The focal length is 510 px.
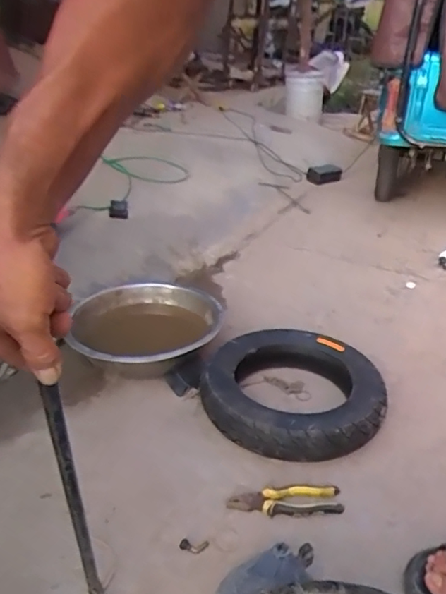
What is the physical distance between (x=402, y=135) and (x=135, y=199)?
1041 millimetres

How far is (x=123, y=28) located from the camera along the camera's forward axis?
35.5 centimetres

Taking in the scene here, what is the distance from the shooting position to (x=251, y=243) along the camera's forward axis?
1.93 metres

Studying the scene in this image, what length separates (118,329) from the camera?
130.6 cm

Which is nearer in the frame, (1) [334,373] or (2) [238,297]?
(1) [334,373]

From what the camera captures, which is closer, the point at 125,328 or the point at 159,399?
the point at 159,399

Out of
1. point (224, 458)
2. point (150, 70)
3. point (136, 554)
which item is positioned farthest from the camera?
point (224, 458)

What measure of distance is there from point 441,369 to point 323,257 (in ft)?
2.69

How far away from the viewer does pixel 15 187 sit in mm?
338

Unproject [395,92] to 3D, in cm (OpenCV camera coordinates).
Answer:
(61.0, -72.4, 180.9)

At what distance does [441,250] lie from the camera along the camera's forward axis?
1.83m

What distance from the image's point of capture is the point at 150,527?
2.757 ft

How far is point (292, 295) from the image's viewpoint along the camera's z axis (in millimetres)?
1770

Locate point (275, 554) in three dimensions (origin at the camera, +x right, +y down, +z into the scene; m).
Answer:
(0.077, 0.377, 0.732)

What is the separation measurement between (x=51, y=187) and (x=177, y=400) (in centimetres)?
81.9

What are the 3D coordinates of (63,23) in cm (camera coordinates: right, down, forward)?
(-10.7, -18.3, 34.8)

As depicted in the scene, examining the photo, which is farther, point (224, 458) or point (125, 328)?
point (125, 328)

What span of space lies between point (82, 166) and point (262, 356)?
2.835 feet

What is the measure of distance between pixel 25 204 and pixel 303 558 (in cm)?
63.4

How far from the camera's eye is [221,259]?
1.79 metres

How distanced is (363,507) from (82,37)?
0.81 metres

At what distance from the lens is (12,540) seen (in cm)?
80.7

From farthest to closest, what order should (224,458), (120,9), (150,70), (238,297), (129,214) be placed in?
(129,214), (238,297), (224,458), (150,70), (120,9)
